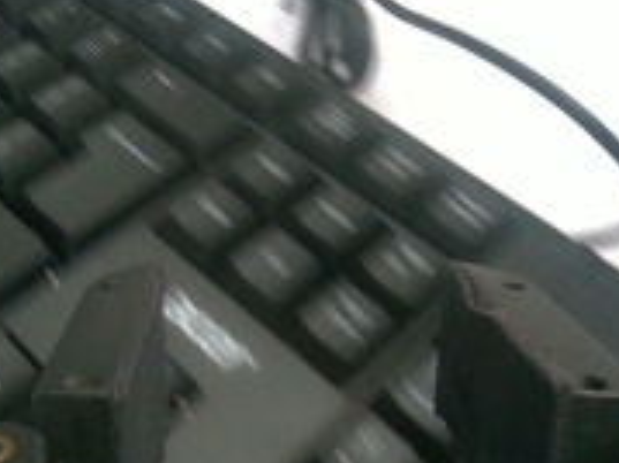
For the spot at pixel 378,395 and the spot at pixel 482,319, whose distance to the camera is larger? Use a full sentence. In this photo, of the spot at pixel 378,395 and the spot at pixel 482,319, the more distant one is the spot at pixel 378,395.
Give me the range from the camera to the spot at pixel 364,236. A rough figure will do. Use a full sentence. Looking through the camera, the spot at pixel 364,236 is about 16 centimetres away.
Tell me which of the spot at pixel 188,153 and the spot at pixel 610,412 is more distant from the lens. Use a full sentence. Depth comparison of the spot at pixel 188,153 and the spot at pixel 610,412: the farther is the spot at pixel 188,153.
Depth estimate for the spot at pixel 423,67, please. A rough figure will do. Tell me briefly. The spot at pixel 423,67 sits 24 centimetres from the camera.
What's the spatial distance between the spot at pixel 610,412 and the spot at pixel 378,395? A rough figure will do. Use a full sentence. Measured in 3D, the distance from the spot at pixel 610,412 to the spot at pixel 378,395 is 7 centimetres.
